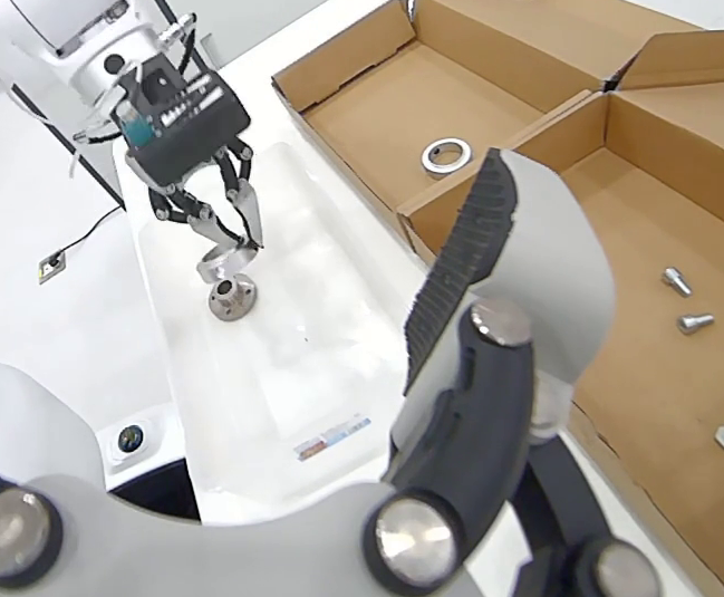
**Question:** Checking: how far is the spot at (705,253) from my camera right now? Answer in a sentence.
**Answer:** Along the camera's viewing axis, the spot at (705,253) is 48.5 cm out.

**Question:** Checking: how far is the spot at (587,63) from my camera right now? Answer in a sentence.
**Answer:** Along the camera's viewing axis, the spot at (587,63) is 54.4 cm out.

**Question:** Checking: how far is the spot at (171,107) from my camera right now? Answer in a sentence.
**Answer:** Along the camera's viewing axis, the spot at (171,107) is 27.1 cm out.

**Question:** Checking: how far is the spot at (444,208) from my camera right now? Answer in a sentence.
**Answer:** Along the camera's viewing axis, the spot at (444,208) is 51.4 cm out.

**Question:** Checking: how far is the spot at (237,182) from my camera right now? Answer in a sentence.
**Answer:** Along the camera's viewing axis, the spot at (237,182) is 38.0 cm out.

